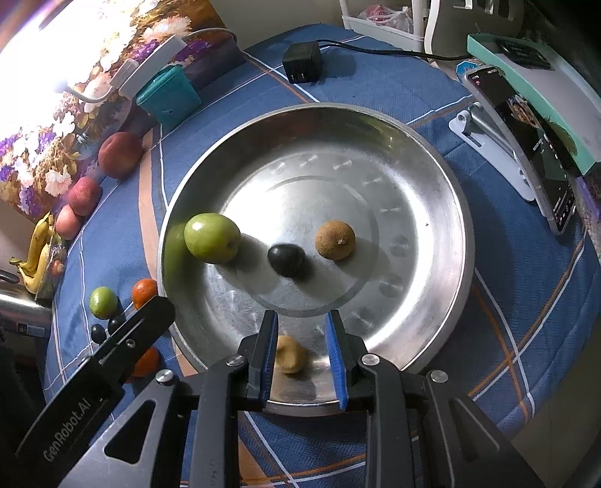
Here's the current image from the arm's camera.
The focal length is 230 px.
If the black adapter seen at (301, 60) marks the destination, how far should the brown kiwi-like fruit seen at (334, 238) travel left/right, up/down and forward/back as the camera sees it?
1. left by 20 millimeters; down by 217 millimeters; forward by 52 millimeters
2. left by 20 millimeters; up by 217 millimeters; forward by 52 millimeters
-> 2
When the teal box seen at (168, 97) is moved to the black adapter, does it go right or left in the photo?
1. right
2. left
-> 1
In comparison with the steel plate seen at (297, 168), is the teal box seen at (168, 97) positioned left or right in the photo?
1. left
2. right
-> 1
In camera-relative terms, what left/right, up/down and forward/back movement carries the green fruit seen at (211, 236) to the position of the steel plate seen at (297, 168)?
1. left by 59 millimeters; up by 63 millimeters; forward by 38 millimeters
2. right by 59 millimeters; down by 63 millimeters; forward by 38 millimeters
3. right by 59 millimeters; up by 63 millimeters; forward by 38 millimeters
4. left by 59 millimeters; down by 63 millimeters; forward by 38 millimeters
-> 3
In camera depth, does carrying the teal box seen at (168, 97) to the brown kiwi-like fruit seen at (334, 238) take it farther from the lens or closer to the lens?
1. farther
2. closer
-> 2
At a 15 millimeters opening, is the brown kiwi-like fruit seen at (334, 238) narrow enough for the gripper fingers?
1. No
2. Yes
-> 1
